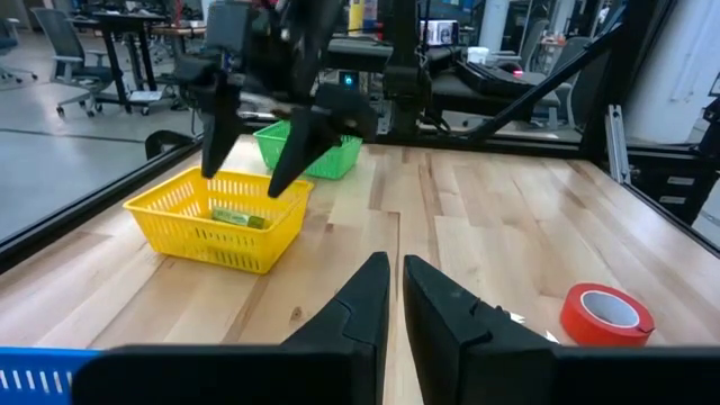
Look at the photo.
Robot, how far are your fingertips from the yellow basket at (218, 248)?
The fingertips are 11.1 in from the yellow basket at (218, 248).
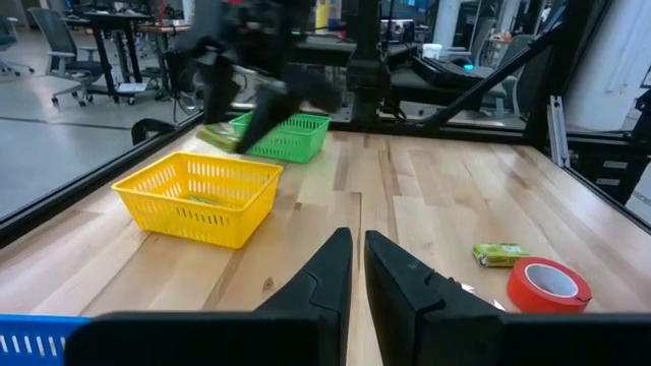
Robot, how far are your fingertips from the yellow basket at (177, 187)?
The fingertips are 15.1 in from the yellow basket at (177, 187).
